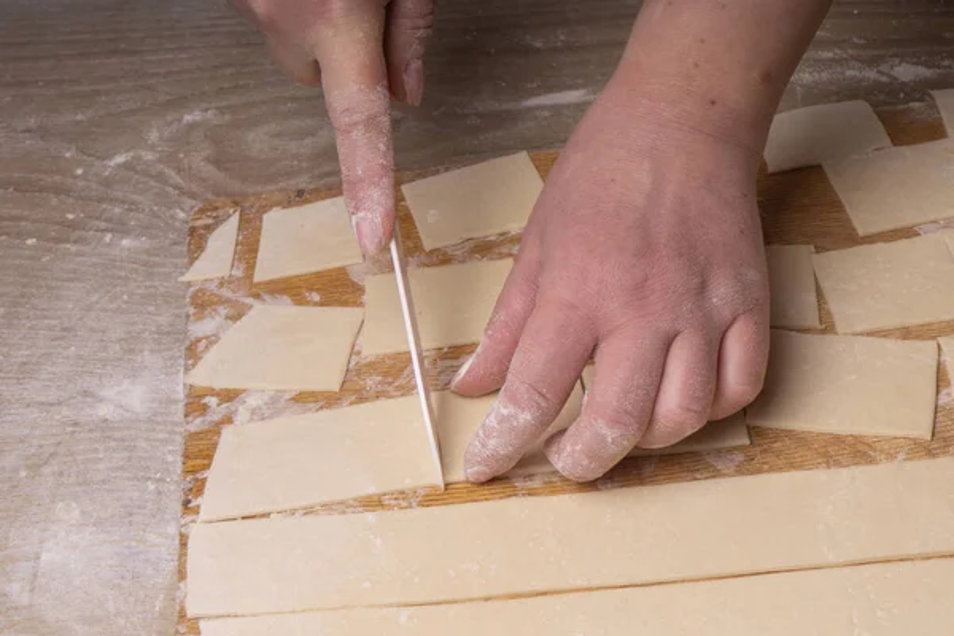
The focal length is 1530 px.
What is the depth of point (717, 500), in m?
0.72
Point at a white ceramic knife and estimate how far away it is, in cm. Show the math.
Pixel: (414, 349)
Edges: (395, 224), (442, 488)
Size in pixels = √((442 − 395)² + (488 − 224)²) = 268 px
Real size ≈ 13.0 cm
Distance from the camera = focal length × real size / size in pixels = 1530 × 13.0 / 268 = 74.2 cm
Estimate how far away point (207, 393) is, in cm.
79.4
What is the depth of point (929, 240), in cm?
82.4
